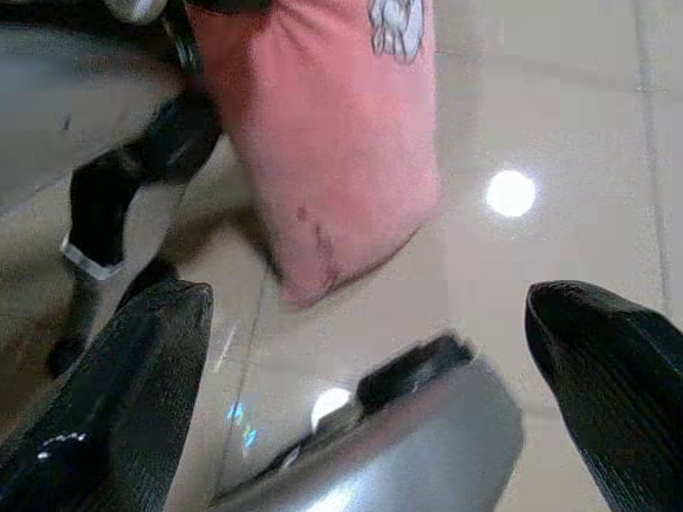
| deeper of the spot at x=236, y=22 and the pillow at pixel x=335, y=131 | pillow at pixel x=335, y=131 |
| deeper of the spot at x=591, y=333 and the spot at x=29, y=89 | spot at x=29, y=89 |
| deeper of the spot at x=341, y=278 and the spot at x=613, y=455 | spot at x=341, y=278 |
